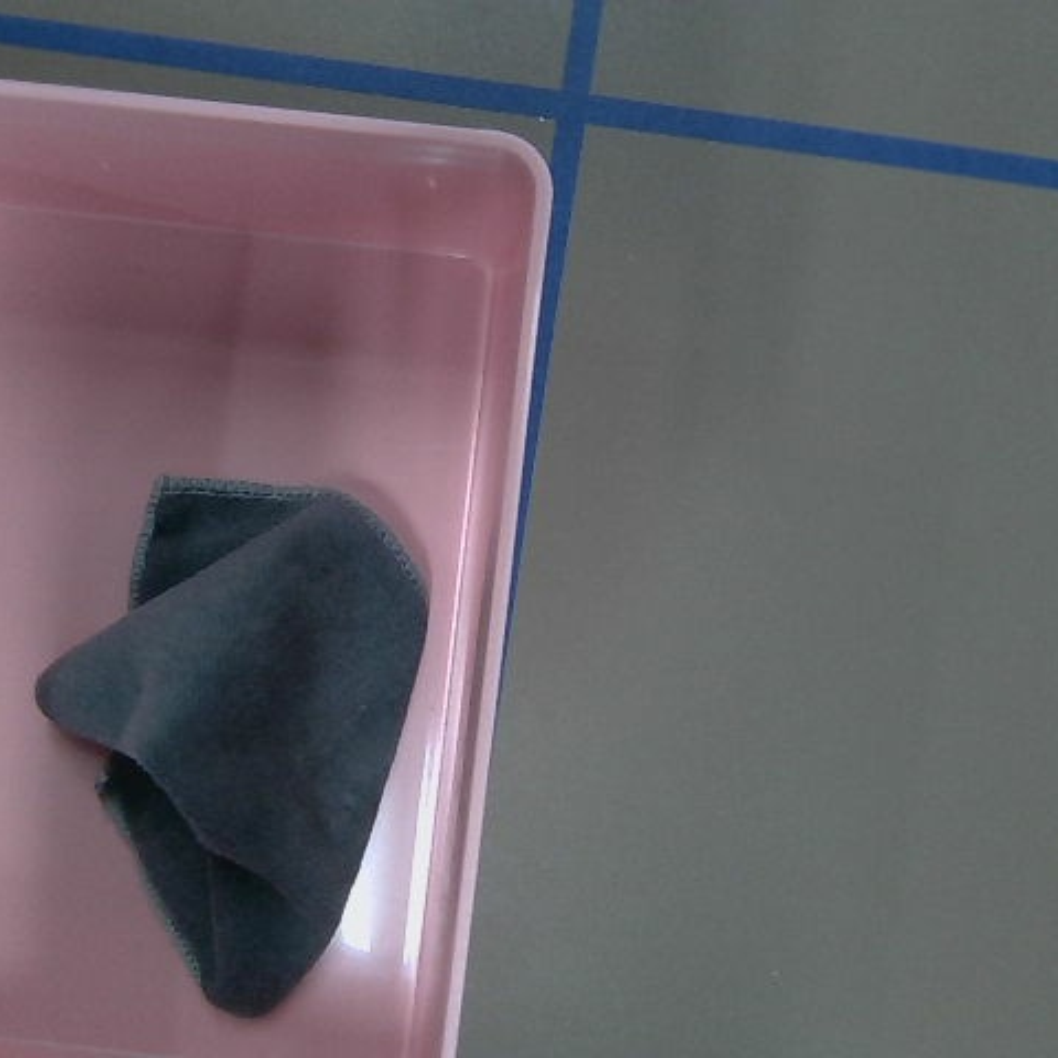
Quick one: is the dark grey cloth under 2.1 inches wide? Format: JSON
Answer: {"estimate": false}
Tell me how far into the scene the dark grey cloth sits, measured from the camera. I need it in inches. Format: JSON
Answer: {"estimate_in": 12.8}
What is the depth value of the pink bin in inches? Format: JSON
Answer: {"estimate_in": 14.3}
